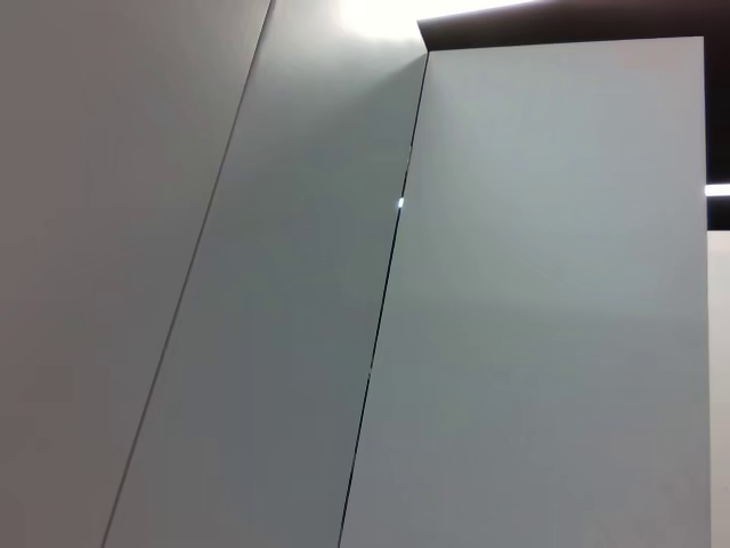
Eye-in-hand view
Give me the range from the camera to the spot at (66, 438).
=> About 17.2 in.
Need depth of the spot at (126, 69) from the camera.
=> About 18.4 in.
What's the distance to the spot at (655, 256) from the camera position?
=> About 33.7 in.
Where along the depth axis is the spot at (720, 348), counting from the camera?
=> About 70.4 in.
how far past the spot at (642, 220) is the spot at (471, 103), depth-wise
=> About 6.1 in.
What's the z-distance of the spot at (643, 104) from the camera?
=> About 36.7 in.
